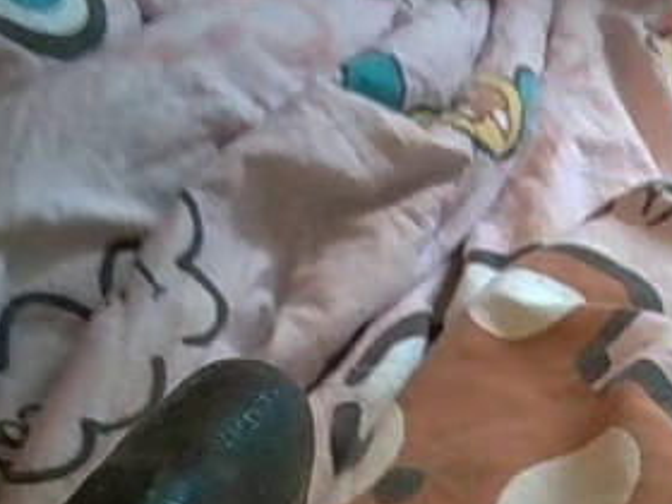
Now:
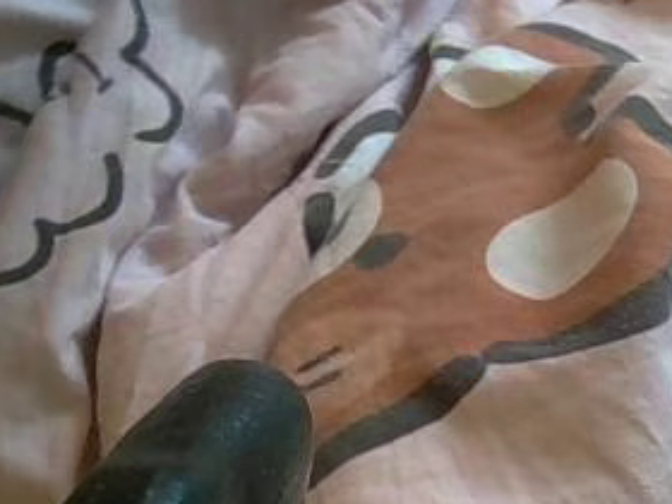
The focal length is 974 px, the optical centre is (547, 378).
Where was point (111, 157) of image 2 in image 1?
[157, 360]
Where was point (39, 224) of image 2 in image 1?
[85, 424]
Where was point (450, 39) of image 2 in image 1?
[483, 242]
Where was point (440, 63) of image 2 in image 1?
[471, 271]
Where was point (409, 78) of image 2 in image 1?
[442, 276]
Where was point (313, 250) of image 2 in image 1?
[336, 470]
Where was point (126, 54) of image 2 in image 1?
[180, 262]
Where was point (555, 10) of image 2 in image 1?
[583, 226]
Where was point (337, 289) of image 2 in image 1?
out of view
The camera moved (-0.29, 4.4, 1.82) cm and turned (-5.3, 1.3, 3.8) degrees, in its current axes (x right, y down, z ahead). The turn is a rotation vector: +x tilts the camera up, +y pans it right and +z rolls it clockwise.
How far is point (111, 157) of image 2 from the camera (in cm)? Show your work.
Same point in image 1: (157, 360)
Lens distortion: small
Without the rotation = (157, 360) rotated by (5.3, -1.3, -3.8) degrees = (126, 296)
Disparity in y = 296 - 157 = 139 px
Pixels from centre = 296 - 378 = -82 px
Depth = (focal length × move down - pixels from centre × move ahead) / disparity = (974 × 4.4 - (-82) × 1.82) / 139 = (4285.6 - (-149.24)) / 139 = 4434.84 / 139 = 31.9 cm
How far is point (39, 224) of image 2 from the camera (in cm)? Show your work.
Same point in image 1: (85, 424)
Lens distortion: small
Without the rotation = (85, 424) rotated by (5.3, -1.3, -3.8) degrees = (60, 365)
Disparity in y = 365 - 224 = 141 px
Pixels from centre = 365 - 378 = -13 px
Depth = (focal length × move down - pixels from centre × move ahead) / disparity = (974 × 4.4 - (-13) × 1.82) / 141 = (4285.6 - (-23.66)) / 141 = 4309.26 / 141 = 30.6 cm
